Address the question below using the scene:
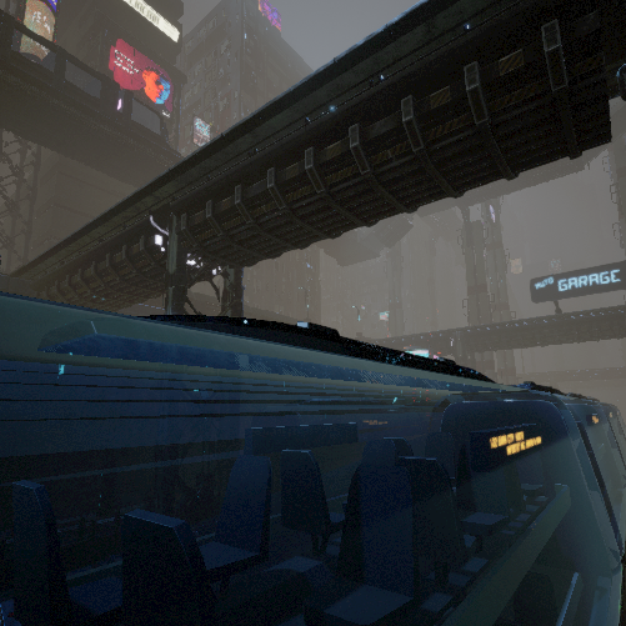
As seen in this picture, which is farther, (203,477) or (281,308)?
(281,308)

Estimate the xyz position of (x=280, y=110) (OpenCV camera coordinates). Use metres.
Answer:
(-0.81, -5.02, 10.36)

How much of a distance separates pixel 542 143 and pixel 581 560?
309 inches

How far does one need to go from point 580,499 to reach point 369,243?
48733 mm

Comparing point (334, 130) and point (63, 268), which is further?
point (63, 268)

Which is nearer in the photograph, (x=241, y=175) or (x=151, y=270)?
(x=241, y=175)

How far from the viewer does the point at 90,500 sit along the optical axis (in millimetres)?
22147

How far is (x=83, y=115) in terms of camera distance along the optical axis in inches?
1061

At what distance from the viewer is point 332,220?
1194 centimetres

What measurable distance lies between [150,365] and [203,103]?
149 ft

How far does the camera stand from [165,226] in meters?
15.2

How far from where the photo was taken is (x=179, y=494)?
923 inches

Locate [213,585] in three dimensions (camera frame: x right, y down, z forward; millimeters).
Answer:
(-2912, 7930, 11196)

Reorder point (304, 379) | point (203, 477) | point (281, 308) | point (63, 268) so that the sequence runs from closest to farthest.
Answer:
point (203, 477)
point (63, 268)
point (304, 379)
point (281, 308)

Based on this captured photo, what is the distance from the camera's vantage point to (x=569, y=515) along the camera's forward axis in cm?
597

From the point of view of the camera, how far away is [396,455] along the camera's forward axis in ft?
15.3

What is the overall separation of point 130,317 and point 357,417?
45.0 meters

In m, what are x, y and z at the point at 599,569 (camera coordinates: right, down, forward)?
(4.25, 3.81, 5.61)

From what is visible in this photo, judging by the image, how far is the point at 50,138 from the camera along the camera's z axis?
28306mm

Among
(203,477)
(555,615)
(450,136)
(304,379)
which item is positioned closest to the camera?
(555,615)

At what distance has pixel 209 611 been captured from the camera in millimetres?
1177

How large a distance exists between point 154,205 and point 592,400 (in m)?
23.1

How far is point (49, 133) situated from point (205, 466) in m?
25.0
